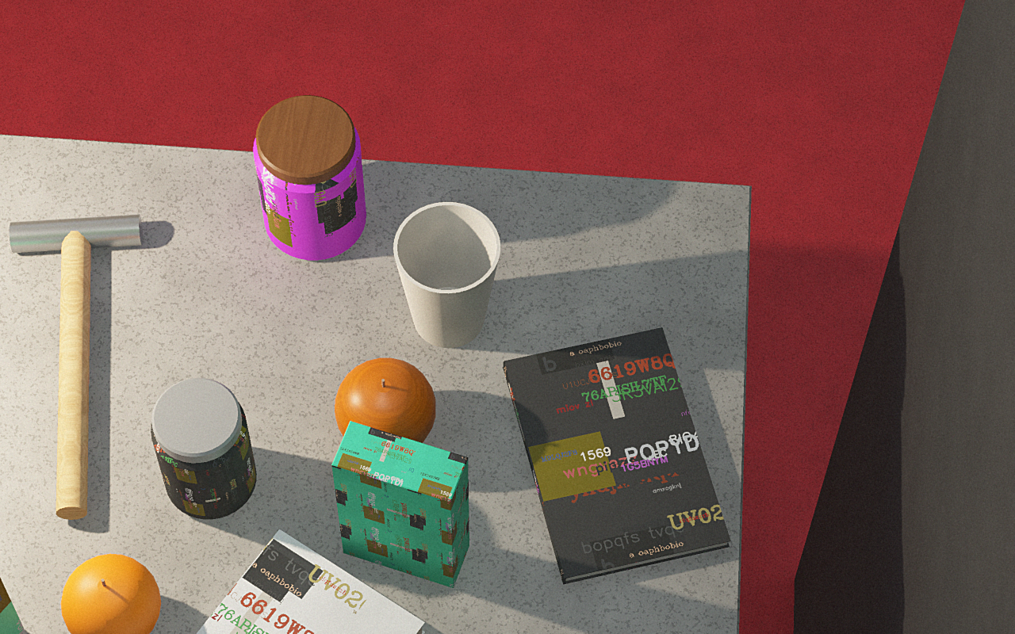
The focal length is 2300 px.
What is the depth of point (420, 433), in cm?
184.7
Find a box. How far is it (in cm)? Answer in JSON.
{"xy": [402, 503], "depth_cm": 172.1}
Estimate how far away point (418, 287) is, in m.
1.838
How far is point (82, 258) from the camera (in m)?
1.952
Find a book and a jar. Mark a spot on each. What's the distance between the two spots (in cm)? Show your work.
Book: at (614, 456), depth ≈ 187.7 cm
Jar: at (310, 177), depth ≈ 186.8 cm
Gap in the image plane ≈ 33.6 cm
Depth gap = 187.7 - 186.8 = 0.9 cm
Distance = √(gap in the image plane² + depth gap²) = √(33.6² + 0.9²) = 33.6 cm
